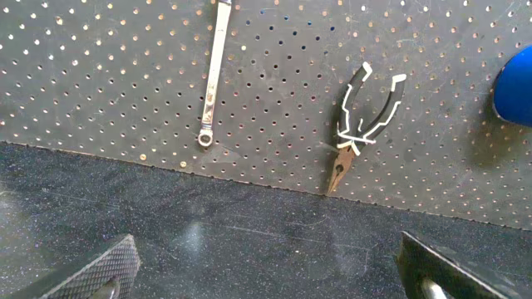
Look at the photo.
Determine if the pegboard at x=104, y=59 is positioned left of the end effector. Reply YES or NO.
YES
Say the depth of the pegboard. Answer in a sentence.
I'd say 11.7 in.
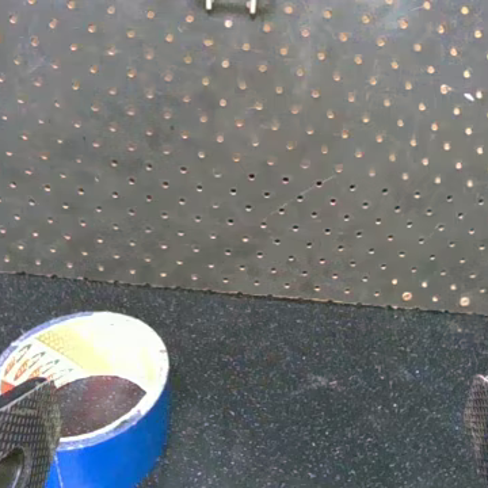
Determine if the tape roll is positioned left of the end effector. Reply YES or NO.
YES
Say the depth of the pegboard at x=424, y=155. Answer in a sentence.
I'd say 12.9 in.
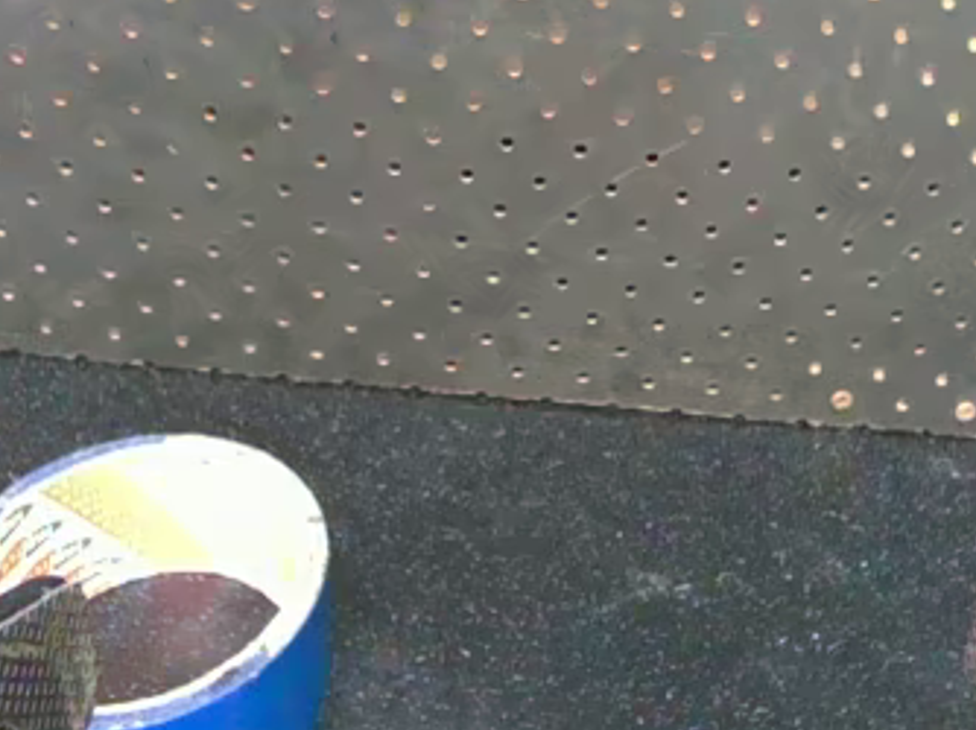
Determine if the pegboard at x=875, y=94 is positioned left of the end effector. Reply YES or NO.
NO
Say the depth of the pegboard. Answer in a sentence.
I'd say 12.9 in.
